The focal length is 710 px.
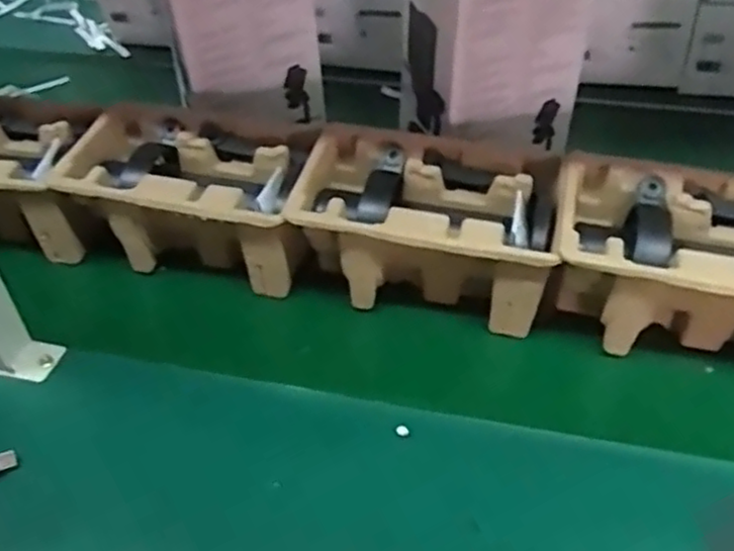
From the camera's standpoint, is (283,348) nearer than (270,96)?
Yes

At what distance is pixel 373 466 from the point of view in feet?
1.705

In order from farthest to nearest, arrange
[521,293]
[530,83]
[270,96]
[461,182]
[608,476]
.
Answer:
[270,96] → [530,83] → [461,182] → [521,293] → [608,476]

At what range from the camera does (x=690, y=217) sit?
0.597 metres

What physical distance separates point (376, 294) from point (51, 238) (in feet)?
1.060

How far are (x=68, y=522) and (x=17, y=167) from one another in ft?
1.082

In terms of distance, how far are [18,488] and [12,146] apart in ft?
1.229

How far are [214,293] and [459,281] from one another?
0.238 metres

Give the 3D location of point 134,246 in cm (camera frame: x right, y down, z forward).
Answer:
(-22.1, -2.8, 67.0)

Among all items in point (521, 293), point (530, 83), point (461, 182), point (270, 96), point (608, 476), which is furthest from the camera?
point (270, 96)

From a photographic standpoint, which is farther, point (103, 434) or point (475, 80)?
point (475, 80)

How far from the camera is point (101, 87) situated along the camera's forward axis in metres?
0.991

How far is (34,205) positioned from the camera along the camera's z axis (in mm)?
673

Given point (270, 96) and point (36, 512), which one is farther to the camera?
point (270, 96)

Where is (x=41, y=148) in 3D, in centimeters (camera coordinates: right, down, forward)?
(-32.8, -12.9, 70.9)

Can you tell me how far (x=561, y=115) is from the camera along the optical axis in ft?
2.476

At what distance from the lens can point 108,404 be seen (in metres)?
0.573

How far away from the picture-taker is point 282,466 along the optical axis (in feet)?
1.732

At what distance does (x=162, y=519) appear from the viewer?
20.07 inches

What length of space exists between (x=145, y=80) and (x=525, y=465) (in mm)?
739

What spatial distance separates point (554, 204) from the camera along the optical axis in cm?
59.1

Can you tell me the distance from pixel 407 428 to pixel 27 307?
0.366m

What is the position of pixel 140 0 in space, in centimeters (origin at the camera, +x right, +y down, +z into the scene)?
(-31.1, -37.6, 96.6)
